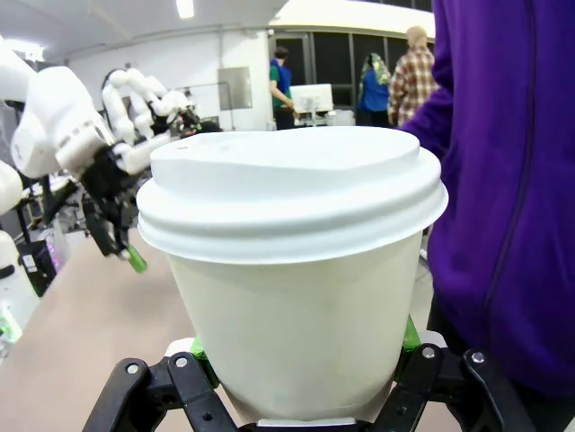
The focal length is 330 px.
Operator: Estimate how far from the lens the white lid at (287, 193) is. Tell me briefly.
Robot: From where the picture was taken, the white lid at (287, 193) is about 63 mm away.
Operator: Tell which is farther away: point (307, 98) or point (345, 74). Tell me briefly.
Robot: Of point (307, 98) and point (345, 74), the more distant from the viewpoint is point (345, 74).
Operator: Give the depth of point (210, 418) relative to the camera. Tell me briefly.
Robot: Looking through the camera, point (210, 418) is about 76 mm away.
